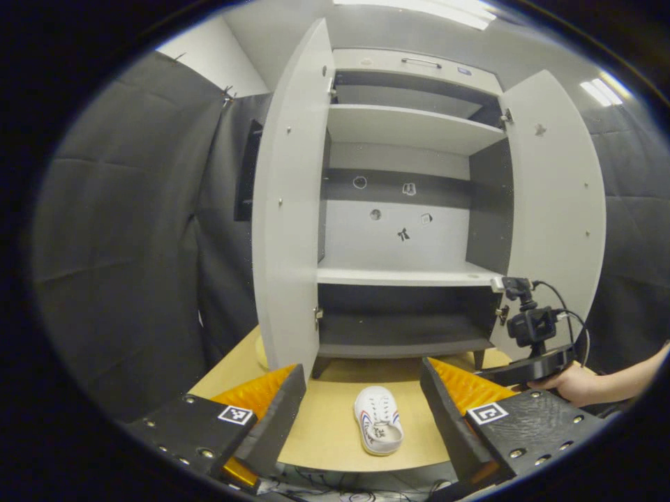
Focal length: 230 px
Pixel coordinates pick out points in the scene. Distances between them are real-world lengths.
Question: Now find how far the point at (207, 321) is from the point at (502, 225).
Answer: approx 115.7 cm

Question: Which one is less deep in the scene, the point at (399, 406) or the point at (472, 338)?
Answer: Going with the point at (399, 406).

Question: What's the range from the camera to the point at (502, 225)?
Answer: It's roughly 46.9 cm from the lens.

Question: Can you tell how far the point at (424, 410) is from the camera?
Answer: 36.0 cm.

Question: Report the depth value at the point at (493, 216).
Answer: 51.1 cm from the camera.

